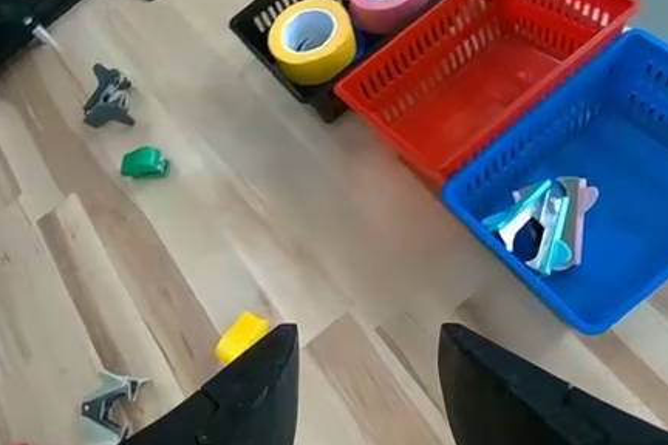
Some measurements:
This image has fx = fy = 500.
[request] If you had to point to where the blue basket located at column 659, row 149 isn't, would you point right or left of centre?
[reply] Left.
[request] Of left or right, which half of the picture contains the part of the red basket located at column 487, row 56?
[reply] Right.
